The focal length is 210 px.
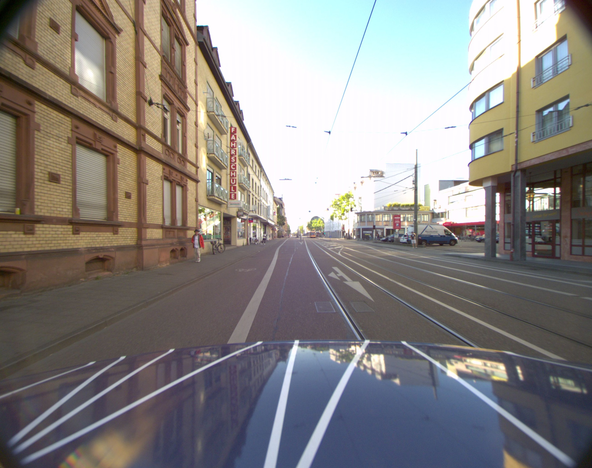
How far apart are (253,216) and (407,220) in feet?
115

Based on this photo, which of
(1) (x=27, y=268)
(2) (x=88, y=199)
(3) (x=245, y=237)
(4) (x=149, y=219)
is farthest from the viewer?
(3) (x=245, y=237)

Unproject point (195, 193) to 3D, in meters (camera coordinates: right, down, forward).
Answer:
(-5.96, -2.49, 12.21)

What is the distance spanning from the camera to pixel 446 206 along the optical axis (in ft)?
147

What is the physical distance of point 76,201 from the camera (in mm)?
5847

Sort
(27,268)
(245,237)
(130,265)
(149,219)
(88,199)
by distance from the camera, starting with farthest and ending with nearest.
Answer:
(245,237), (149,219), (130,265), (88,199), (27,268)

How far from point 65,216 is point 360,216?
47.5 meters

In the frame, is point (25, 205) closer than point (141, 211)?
Yes

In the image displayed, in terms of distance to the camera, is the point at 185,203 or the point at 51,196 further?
the point at 185,203

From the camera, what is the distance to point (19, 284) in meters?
4.40

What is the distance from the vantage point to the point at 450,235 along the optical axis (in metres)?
24.4

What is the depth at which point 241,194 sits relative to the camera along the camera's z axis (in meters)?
23.7

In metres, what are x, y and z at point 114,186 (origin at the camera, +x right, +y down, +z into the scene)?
(-6.05, -1.64, 6.90)

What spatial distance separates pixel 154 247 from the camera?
28.0ft

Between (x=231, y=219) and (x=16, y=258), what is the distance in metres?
17.3

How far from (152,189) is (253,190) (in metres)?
22.2

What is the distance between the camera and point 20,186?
4.52m

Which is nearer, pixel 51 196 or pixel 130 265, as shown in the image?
pixel 51 196

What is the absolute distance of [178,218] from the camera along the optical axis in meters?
10.7

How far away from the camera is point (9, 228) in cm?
429

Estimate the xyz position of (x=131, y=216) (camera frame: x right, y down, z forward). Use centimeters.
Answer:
(-608, -74, 761)

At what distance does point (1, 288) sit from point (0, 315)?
2.48ft

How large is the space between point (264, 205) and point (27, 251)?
123 feet
